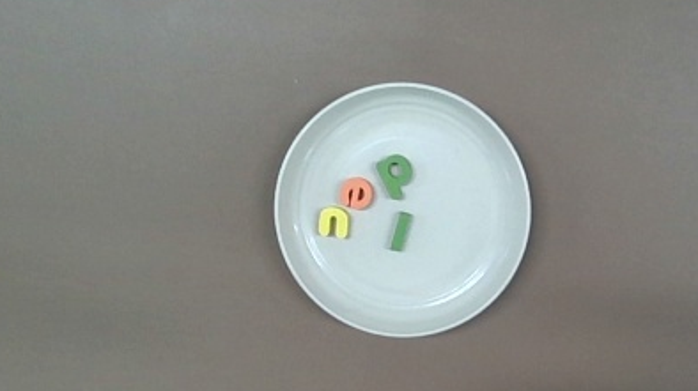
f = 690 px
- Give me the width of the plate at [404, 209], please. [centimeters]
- Roughly 19.7 centimeters
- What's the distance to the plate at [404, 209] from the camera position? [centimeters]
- Roughly 54.9 centimeters
